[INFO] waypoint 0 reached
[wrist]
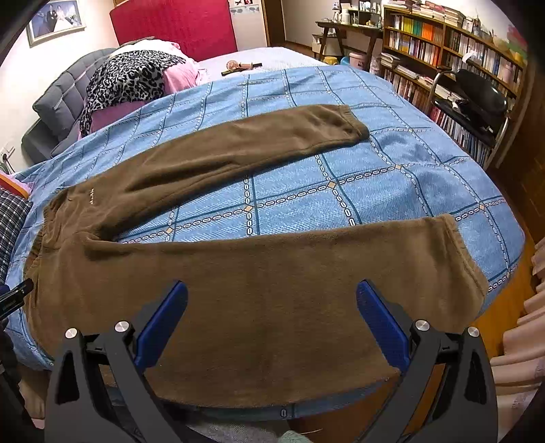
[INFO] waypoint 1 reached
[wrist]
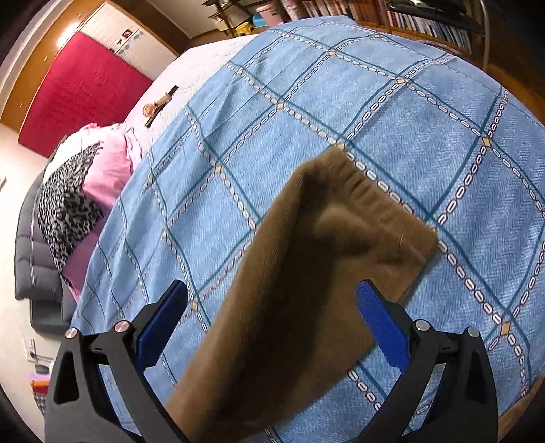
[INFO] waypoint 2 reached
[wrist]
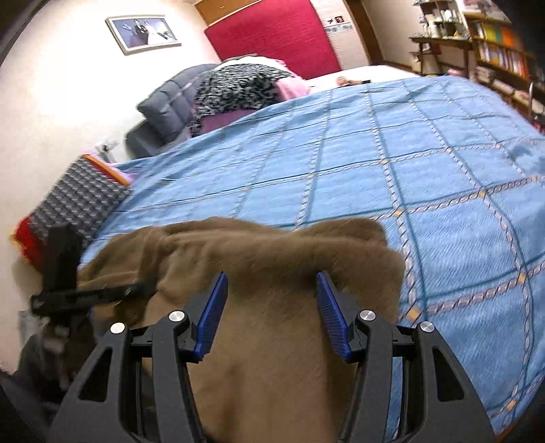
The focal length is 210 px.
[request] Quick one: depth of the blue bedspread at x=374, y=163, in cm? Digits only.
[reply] 30.2
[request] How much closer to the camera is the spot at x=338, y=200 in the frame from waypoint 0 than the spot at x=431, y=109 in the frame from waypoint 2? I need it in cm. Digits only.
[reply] 4.9
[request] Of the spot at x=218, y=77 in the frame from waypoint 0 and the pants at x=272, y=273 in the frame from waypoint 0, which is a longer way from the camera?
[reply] spot at x=218, y=77 in the frame from waypoint 0
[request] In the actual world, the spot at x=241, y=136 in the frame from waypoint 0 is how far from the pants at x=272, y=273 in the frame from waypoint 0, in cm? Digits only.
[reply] 30.5
